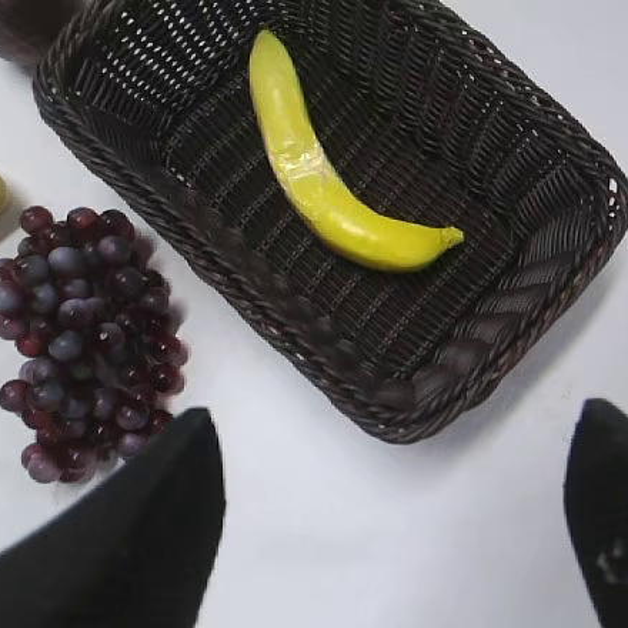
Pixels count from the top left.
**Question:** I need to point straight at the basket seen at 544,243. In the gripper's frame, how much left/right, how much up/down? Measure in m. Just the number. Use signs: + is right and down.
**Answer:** [0.088, 0.053]

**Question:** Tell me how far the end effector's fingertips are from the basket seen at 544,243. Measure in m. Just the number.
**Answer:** 0.293

